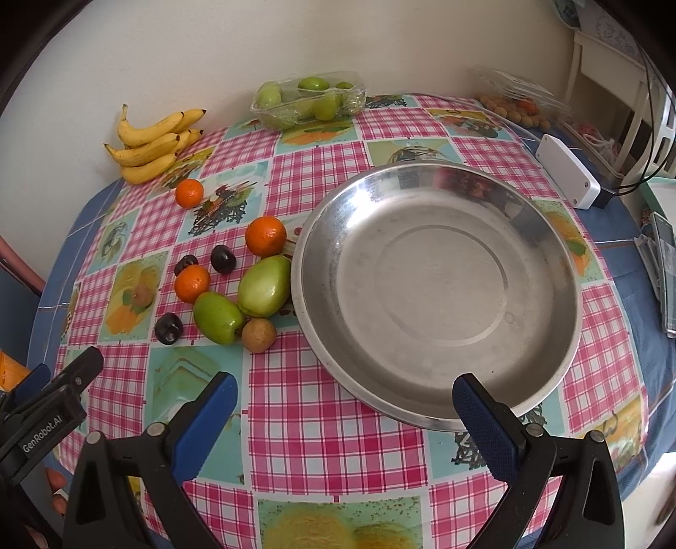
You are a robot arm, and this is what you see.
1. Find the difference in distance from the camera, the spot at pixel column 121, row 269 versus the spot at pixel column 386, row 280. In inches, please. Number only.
2.4
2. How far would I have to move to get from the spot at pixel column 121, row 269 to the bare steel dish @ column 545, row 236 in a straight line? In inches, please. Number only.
19.8
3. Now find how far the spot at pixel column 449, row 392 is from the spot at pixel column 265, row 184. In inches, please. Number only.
11.5
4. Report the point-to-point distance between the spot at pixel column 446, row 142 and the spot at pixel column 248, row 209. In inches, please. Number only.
10.6
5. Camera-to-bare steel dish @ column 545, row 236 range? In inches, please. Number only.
7.0
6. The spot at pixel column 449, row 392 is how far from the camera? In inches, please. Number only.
6.2
